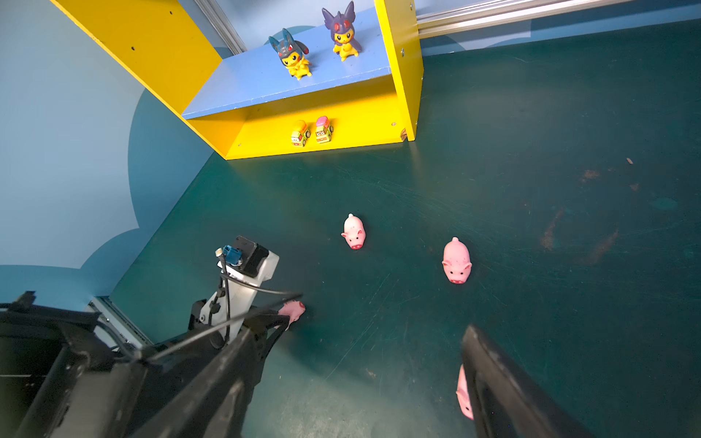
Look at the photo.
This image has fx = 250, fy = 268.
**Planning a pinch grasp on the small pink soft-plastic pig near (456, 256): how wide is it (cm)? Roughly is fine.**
The small pink soft-plastic pig near (456, 256): about 3 centimetres.

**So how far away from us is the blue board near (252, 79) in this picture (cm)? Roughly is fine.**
Estimated at 52 centimetres.

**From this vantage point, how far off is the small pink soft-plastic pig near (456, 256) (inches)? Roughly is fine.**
It's 12 inches away.

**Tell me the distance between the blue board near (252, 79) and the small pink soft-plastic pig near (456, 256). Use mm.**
About 508 millimetres, straight-line.

